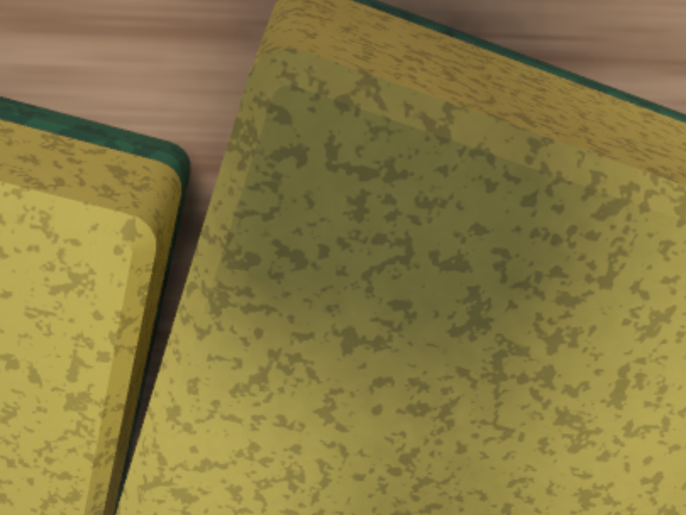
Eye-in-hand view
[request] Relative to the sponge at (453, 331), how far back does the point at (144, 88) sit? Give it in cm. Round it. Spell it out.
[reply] three centimetres
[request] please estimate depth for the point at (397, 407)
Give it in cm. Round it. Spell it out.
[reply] six centimetres
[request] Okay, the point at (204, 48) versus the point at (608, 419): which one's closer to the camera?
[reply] the point at (608, 419)
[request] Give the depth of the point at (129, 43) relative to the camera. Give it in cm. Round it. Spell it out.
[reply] nine centimetres
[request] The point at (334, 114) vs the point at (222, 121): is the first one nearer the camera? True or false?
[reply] true
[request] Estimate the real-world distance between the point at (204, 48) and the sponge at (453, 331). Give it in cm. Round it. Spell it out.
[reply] five centimetres
